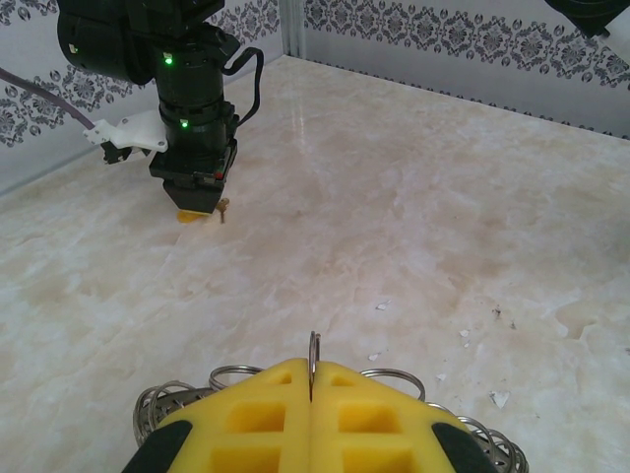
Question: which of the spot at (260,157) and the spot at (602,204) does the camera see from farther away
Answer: The spot at (260,157) is deeper.

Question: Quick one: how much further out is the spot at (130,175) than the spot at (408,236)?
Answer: About 4.2 inches further away.

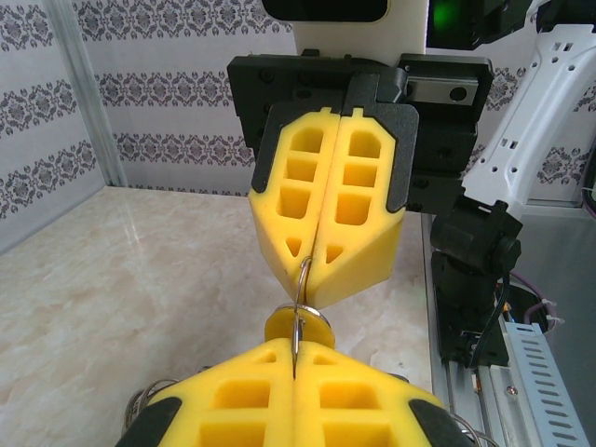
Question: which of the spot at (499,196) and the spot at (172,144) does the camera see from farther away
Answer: The spot at (172,144) is deeper.

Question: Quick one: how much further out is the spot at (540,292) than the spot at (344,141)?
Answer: About 13.7 inches further away.

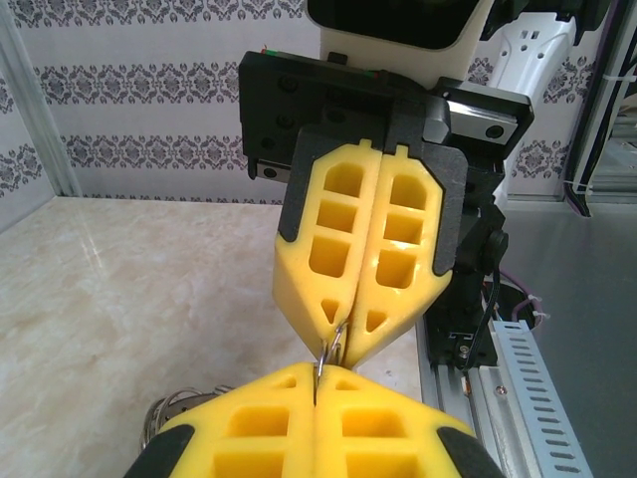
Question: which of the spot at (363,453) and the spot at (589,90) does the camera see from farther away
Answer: The spot at (589,90) is deeper.

